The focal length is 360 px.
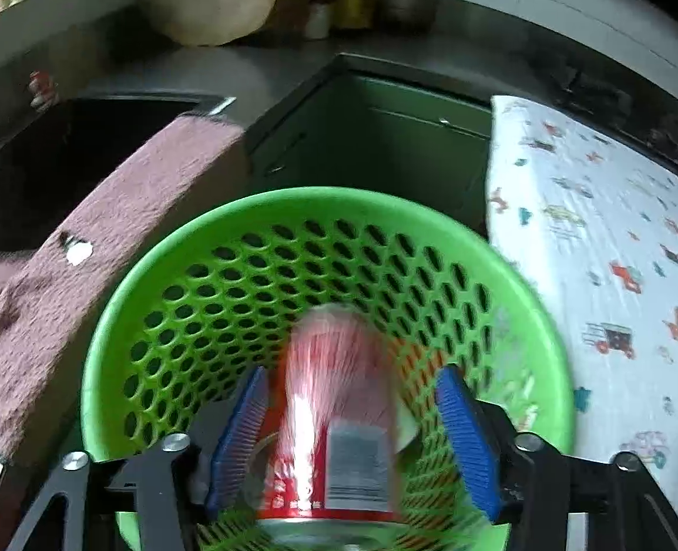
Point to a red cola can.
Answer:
(334, 428)

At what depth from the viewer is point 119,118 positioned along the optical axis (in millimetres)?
445

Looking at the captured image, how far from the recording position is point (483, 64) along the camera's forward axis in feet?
2.203

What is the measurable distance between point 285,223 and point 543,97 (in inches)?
25.51

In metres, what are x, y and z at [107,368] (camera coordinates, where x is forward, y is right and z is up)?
(0.157, -0.122, -0.048)

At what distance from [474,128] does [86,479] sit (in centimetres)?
72.7

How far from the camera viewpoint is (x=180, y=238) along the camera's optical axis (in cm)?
21.3

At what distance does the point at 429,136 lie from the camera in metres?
0.666

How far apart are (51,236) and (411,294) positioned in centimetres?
31.1

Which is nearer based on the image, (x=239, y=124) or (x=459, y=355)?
(x=459, y=355)

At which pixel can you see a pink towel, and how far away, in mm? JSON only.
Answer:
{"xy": [74, 275], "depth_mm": 217}

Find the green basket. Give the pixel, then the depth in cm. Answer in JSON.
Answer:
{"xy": [161, 275], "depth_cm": 20.6}

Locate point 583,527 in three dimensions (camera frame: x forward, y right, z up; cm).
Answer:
(12.4, 12.8, -13.4)

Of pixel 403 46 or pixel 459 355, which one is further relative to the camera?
pixel 403 46

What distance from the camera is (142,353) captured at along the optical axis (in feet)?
0.641

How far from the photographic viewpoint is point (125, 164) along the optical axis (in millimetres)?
302

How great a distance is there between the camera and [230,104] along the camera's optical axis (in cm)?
40.6

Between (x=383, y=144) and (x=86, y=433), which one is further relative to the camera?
(x=383, y=144)

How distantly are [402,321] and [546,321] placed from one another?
135mm

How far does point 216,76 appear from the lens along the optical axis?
476 mm
